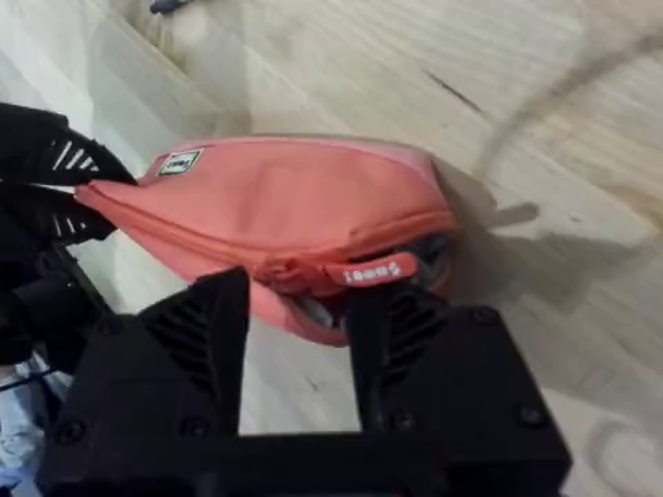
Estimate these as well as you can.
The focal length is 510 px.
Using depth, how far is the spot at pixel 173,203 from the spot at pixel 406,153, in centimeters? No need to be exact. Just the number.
12
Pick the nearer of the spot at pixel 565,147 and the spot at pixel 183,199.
spot at pixel 565,147
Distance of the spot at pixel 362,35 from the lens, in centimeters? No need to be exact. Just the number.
25
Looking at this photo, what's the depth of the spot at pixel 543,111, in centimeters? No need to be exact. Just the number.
21
